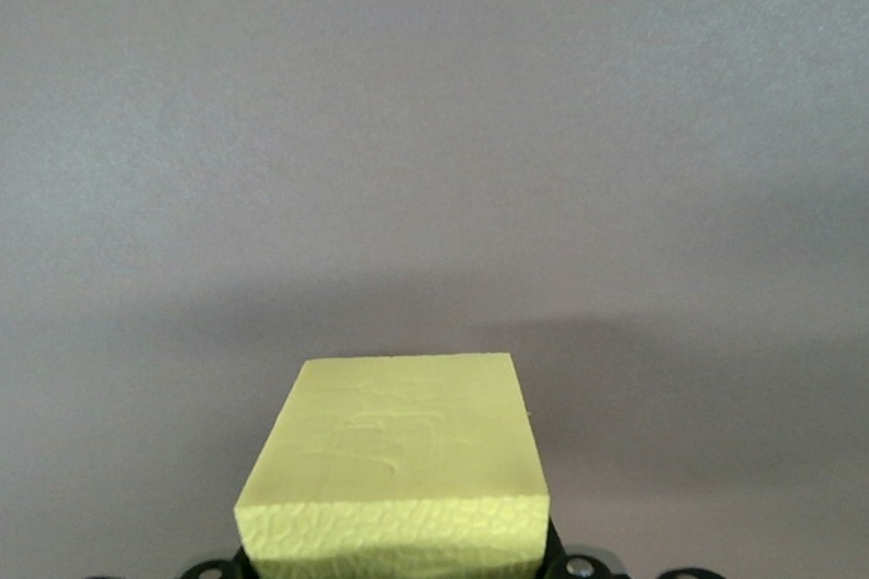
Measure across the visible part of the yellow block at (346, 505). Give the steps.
Actual size ~ 5.9 cm
Opposite edges: (236, 505), (548, 505)
Size in the image = 548 - 236 = 312 px
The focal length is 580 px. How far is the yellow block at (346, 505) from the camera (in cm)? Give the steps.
Depth = focal length * actual size / size in the image = 580 * 5.9 / 312 = 11.0 cm
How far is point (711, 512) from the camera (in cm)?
24.6
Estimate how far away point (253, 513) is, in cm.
10.9
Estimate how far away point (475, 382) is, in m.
0.15
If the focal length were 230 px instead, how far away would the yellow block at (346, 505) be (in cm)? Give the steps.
Depth = focal length * actual size / size in the image = 230 * 5.9 / 312 = 4.3 cm
